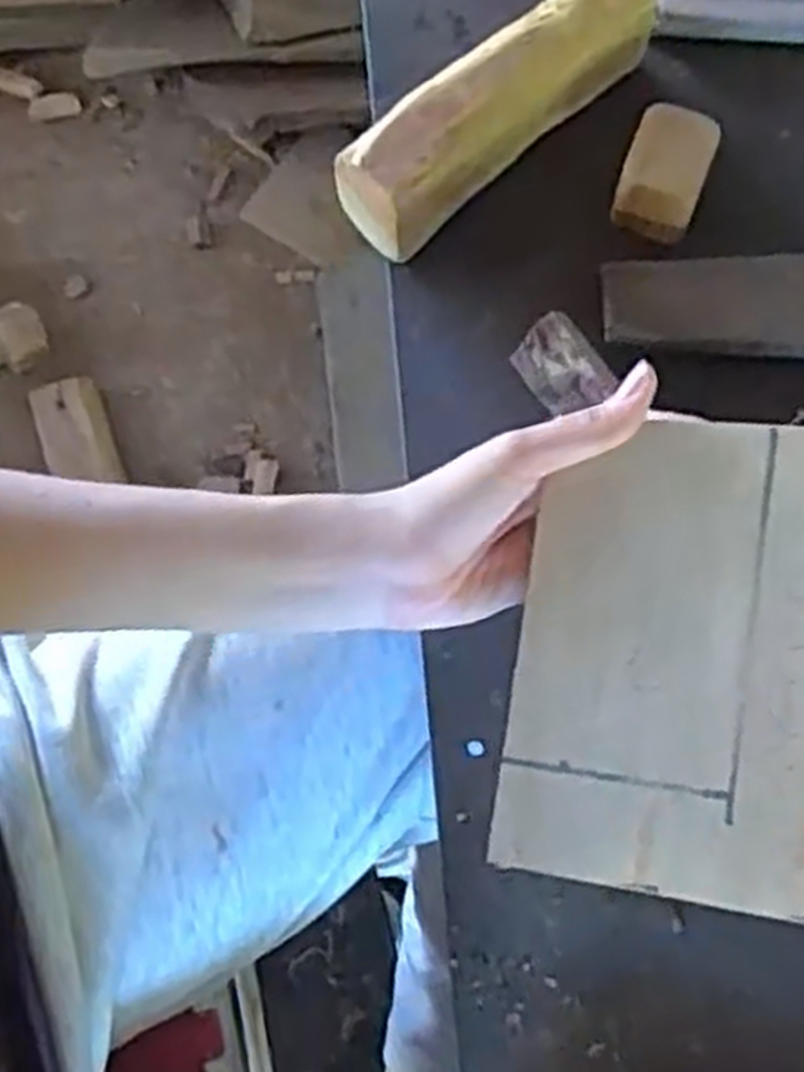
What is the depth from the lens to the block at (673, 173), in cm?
52.2
